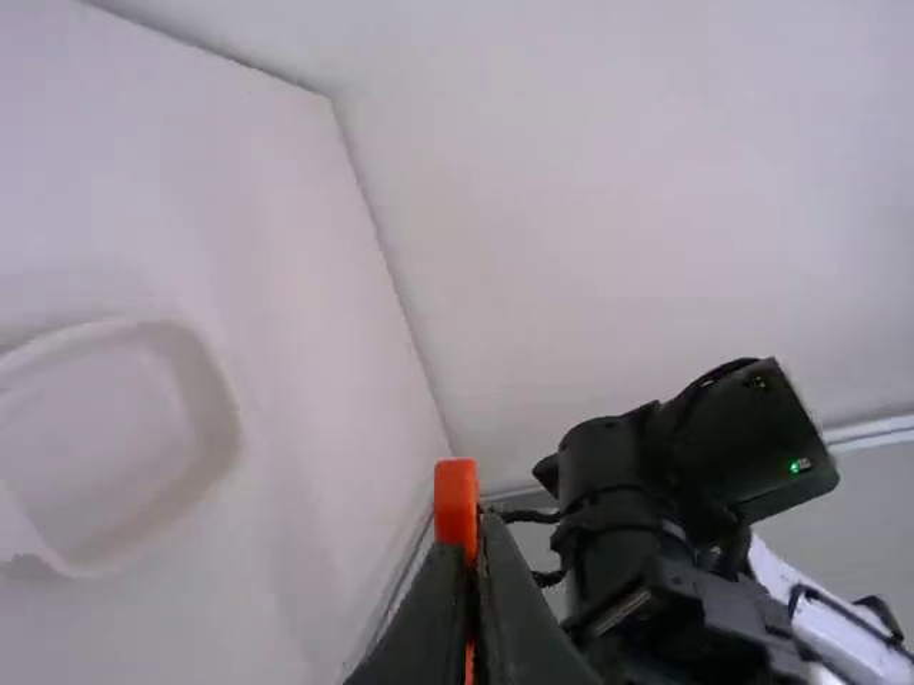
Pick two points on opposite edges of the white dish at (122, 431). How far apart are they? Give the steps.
Real size ≈ 16.4 cm
Opposite edges: (119, 320), (119, 568)
Size in the image = 568 − 320 = 248 px
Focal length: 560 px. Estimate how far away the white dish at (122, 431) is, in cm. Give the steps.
Distance from the camera = focal length × real size ÷ size in the image = 560 × 16.4 ÷ 248 = 37.0 cm
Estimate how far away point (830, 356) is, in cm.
92.8
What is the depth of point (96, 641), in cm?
34.6
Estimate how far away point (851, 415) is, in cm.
95.1
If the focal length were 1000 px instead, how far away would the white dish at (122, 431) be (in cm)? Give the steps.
Distance from the camera = focal length × real size ÷ size in the image = 1000 × 16.4 ÷ 248 = 66.1 cm
